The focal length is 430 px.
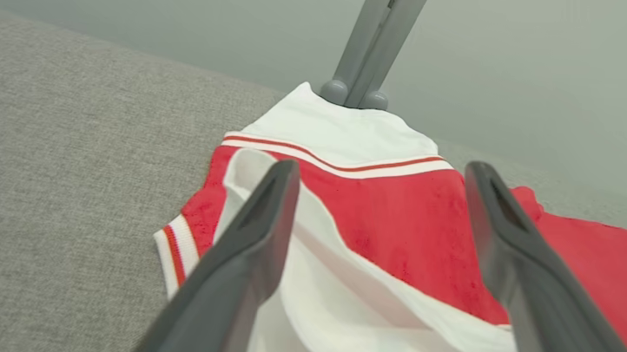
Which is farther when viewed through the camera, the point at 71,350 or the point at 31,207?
the point at 31,207

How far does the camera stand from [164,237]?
0.20 metres

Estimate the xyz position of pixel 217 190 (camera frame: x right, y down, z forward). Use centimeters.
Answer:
(-4.7, 0.7, 22.1)

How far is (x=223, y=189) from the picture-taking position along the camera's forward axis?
223 millimetres

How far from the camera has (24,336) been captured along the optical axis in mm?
161

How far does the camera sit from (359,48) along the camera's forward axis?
1.954 ft

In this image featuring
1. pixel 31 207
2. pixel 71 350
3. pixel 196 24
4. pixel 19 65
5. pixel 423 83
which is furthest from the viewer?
pixel 423 83

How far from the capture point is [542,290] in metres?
0.07

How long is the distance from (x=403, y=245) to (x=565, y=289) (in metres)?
0.17

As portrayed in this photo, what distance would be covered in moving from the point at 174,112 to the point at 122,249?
0.10m

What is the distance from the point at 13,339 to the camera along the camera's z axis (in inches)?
6.26

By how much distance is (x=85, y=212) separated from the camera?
0.659ft

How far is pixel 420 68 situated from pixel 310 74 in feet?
0.55

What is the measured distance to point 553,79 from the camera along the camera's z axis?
0.64 metres

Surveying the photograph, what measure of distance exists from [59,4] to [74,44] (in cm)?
30.9

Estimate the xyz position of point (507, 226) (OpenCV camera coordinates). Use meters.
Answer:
(0.038, 0.010, 0.080)

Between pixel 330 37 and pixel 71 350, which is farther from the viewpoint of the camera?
pixel 330 37

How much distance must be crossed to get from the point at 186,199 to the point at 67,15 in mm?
465

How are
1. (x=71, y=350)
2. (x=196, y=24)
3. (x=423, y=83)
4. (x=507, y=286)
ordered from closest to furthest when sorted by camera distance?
1. (x=507, y=286)
2. (x=71, y=350)
3. (x=196, y=24)
4. (x=423, y=83)

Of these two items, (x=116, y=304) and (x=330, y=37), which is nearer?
(x=116, y=304)

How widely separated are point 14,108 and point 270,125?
13.7cm

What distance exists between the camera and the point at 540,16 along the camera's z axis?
22.16 inches

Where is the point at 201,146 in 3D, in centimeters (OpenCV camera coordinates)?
(-6.3, -1.8, 25.4)
